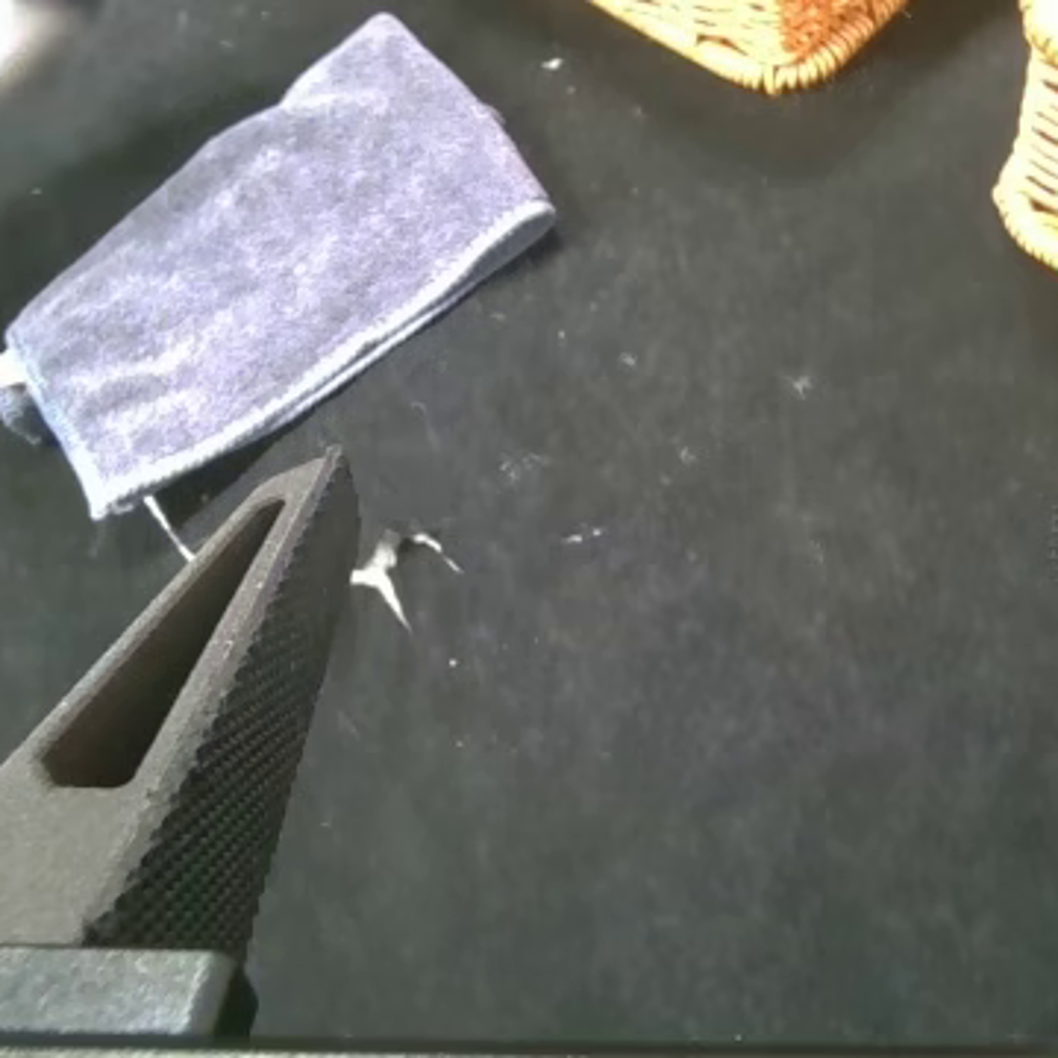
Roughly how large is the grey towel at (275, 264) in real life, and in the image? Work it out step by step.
Real span ≈ 17.0 cm
Opposite edges: (53, 432), (485, 106)
Apparent span = √((485 − 53)² + (432 − 106)²) = 541 px
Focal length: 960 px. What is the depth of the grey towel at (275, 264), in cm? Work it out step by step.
Distance from the camera = focal length × real span ÷ apparent span = 960 × 17.0 ÷ 541 = 30.2 cm
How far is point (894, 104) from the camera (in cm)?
29.0
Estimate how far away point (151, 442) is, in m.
0.295
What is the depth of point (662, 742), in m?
0.237
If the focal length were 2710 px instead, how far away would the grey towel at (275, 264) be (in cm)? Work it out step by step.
Distance from the camera = focal length × real span ÷ apparent span = 2710 × 17.0 ÷ 541 = 85.2 cm
